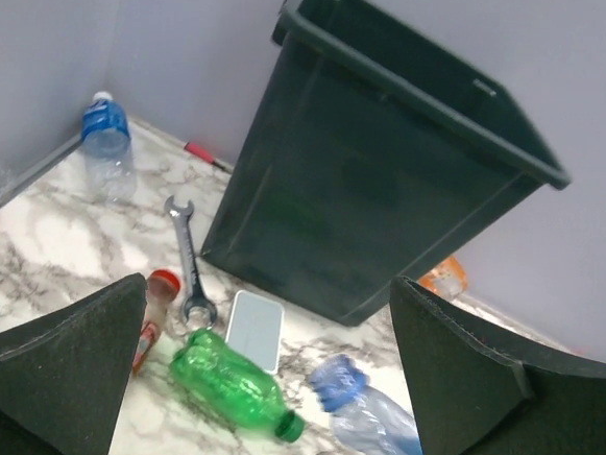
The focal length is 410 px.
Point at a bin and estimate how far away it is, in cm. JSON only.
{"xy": [365, 197], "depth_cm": 43.3}
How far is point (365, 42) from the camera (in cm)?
56.4
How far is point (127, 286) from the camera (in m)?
0.133
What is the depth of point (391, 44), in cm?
56.0
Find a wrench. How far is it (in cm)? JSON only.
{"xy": [189, 261], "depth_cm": 55.5}
